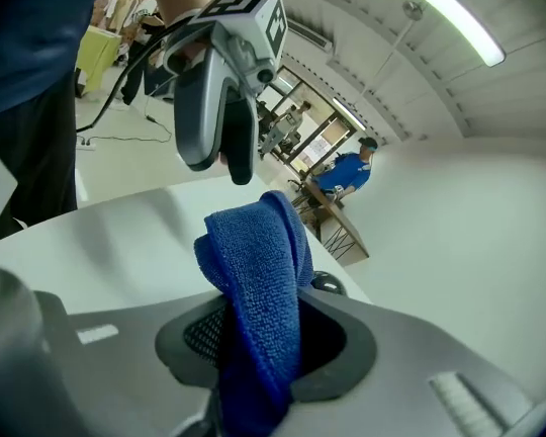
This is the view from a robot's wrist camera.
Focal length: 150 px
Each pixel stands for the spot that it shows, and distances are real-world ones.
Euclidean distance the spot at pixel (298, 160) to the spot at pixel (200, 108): 500.8 cm
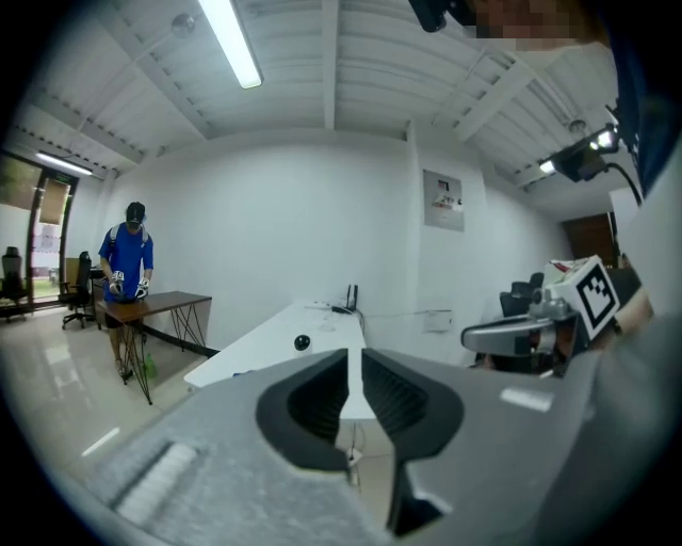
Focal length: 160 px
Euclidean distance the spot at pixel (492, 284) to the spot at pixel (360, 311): 157.9 cm
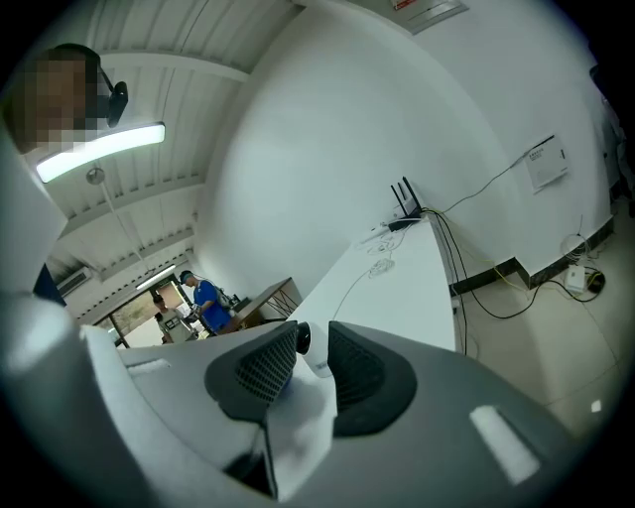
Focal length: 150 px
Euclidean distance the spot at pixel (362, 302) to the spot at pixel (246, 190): 161.6 cm
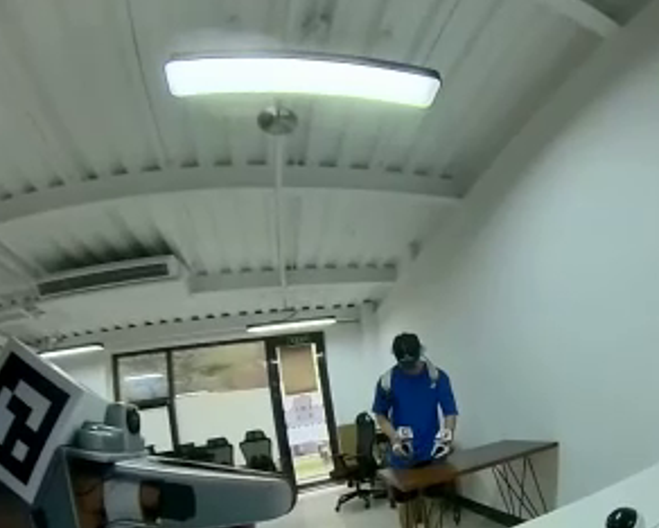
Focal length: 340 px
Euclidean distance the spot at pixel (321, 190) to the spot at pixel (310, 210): 59.2 cm
